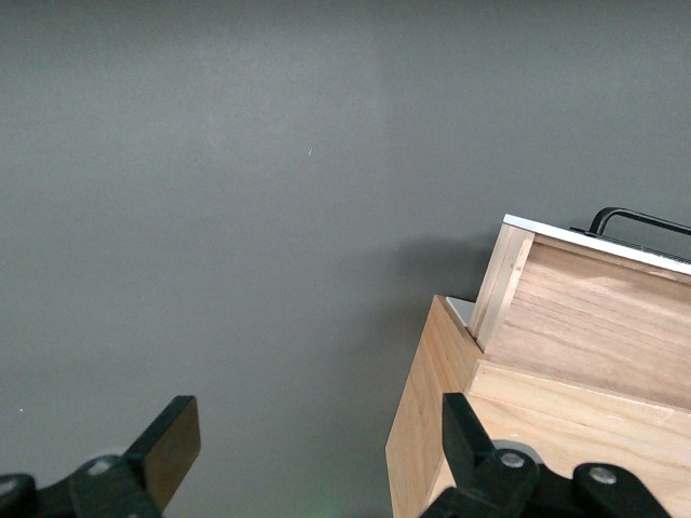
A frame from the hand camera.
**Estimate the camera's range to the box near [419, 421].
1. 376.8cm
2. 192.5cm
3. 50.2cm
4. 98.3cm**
3. 50.2cm

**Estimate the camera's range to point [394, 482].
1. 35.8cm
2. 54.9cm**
2. 54.9cm

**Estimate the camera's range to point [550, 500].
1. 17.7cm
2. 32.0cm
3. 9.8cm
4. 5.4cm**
3. 9.8cm

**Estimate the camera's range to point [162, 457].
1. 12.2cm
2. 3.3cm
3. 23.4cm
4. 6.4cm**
1. 12.2cm

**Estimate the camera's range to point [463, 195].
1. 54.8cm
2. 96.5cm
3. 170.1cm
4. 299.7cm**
1. 54.8cm

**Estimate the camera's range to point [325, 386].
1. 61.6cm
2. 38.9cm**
1. 61.6cm

